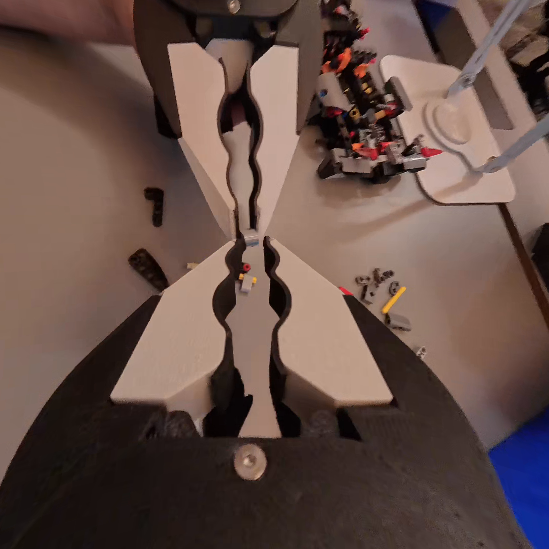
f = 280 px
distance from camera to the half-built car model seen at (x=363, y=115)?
The camera is 30.7 cm from the half-built car model seen at (x=363, y=115).

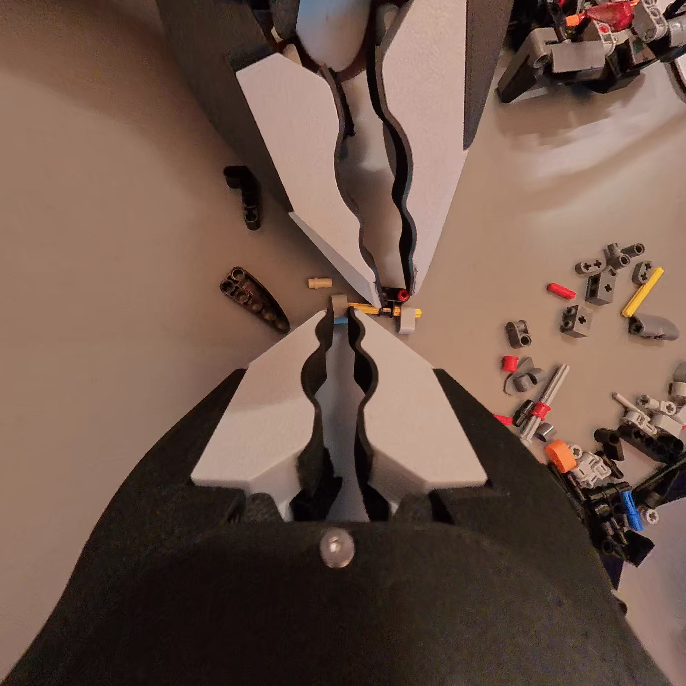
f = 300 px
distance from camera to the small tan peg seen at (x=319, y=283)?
The camera is 15.5 cm from the small tan peg seen at (x=319, y=283).

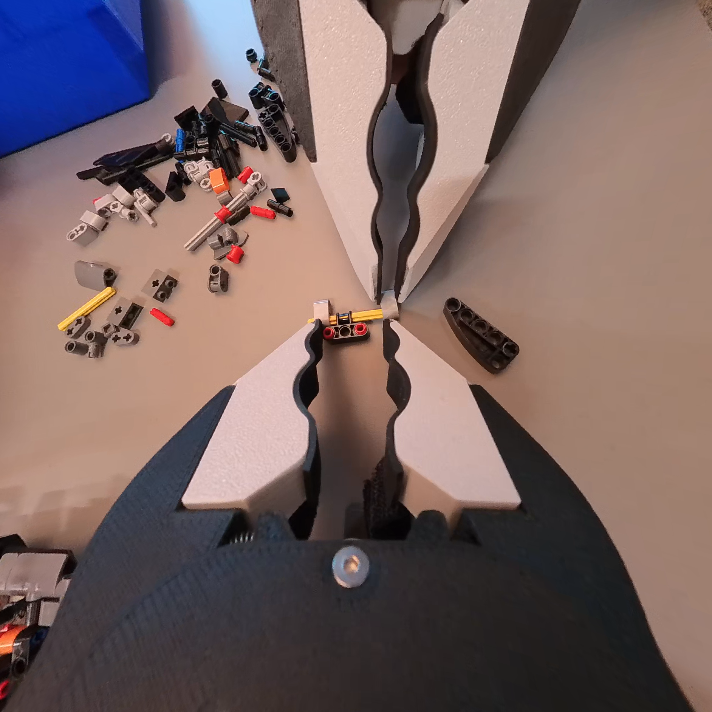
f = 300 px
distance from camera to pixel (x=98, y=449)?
The camera is 16.4 cm from pixel (x=98, y=449).

